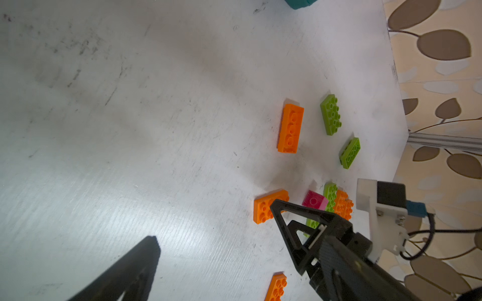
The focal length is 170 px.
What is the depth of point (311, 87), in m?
0.269
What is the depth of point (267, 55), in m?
0.208
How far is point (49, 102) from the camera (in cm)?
11.4
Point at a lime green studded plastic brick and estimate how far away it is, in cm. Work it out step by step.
Position in the image: (328, 105)
Endpoints: (327, 96), (334, 132)
Size in pixels = √((334 - 327)² + (132 - 96)²) = 37 px
Real size ≈ 6.4 cm
Depth = focal length · real size / size in pixels = 170 · 6.4 / 37 = 29.4 cm
